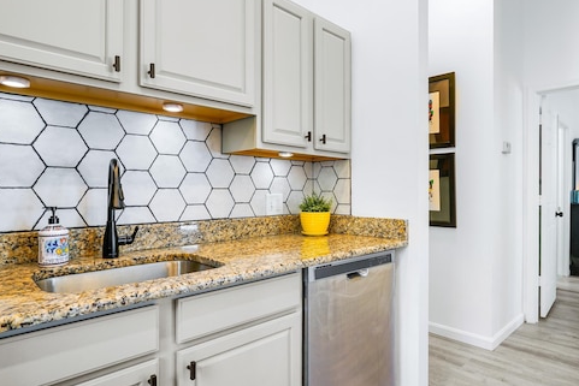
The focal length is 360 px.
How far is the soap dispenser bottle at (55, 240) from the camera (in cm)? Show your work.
Endpoints: (52, 207), (52, 266)
Actual size ≈ 21.2 cm
Apparent size = 266 - 207 = 59 px
Depth = focal length * actual size / apparent size = 360 * 21.2 / 59 = 129.4 cm
